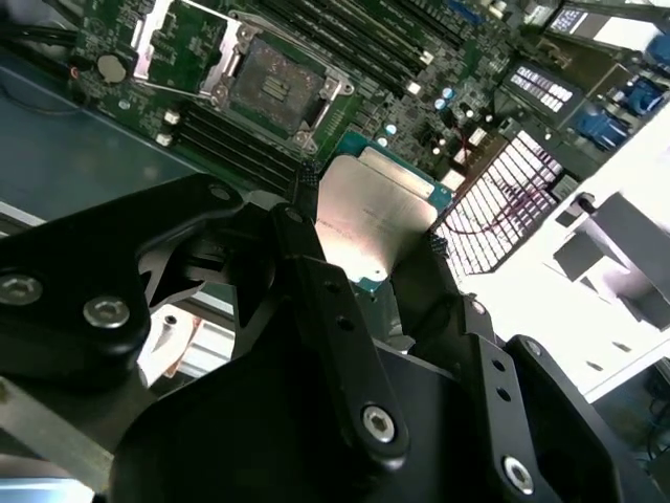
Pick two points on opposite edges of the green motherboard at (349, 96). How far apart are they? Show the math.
Actual size ≈ 31.6 cm
Edge pixels: (87, 96), (491, 96)
Size in pixels = 491 - 87 = 404 px
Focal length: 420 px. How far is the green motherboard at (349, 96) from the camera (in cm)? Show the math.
Distance from the camera = focal length * actual size / size in pixels = 420 * 31.6 / 404 = 32.9 cm
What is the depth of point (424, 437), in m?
0.07
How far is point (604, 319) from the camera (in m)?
0.46
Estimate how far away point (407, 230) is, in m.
0.15
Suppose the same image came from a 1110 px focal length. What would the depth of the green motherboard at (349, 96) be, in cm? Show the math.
Distance from the camera = focal length * actual size / size in pixels = 1110 * 31.6 / 404 = 86.8 cm
